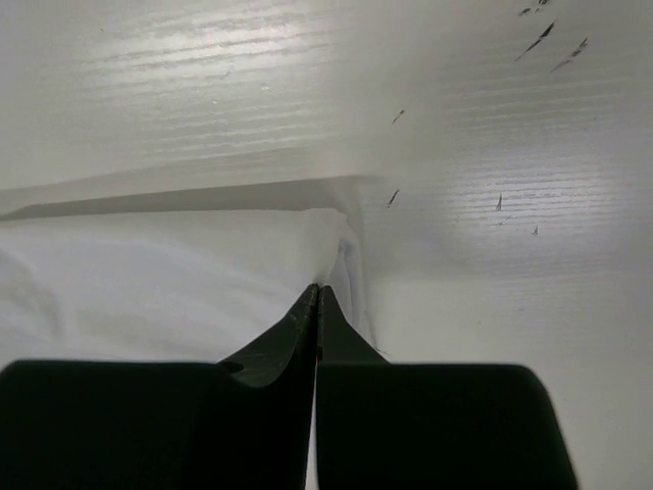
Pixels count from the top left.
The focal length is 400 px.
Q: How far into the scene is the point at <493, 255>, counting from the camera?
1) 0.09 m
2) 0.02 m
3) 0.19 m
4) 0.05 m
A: 3
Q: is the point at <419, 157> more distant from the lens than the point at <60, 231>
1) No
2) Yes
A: 1
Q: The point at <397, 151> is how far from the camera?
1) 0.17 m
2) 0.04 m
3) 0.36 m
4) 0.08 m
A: 1
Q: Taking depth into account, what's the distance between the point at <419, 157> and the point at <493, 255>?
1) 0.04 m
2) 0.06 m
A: 2
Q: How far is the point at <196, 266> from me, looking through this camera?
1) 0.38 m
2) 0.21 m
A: 2
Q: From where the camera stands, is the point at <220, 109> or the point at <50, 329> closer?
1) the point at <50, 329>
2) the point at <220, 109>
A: 2
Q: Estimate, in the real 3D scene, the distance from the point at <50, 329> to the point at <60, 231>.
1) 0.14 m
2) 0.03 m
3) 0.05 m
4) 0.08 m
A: 4
